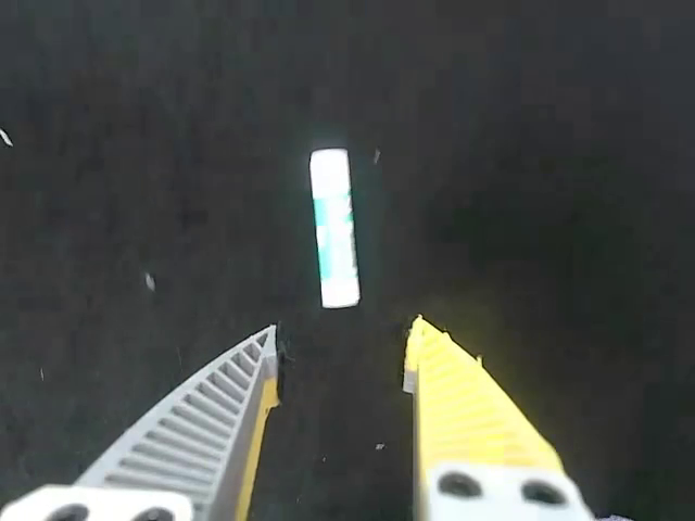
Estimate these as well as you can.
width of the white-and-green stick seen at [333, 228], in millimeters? 20
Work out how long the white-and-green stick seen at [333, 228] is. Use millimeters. 86
